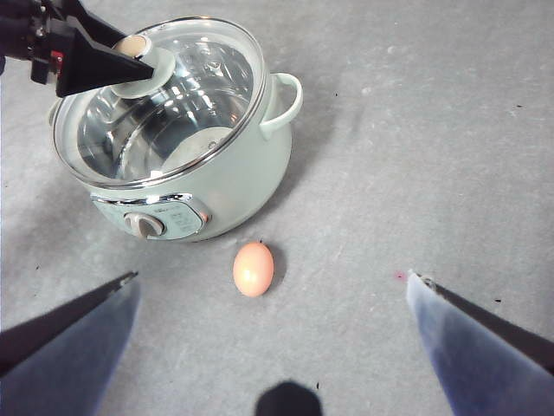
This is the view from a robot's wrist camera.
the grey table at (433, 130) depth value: 47.4 cm
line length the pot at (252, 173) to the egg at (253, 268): 9.7 cm
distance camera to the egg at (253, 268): 39.8 cm
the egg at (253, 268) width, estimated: 4.2 cm
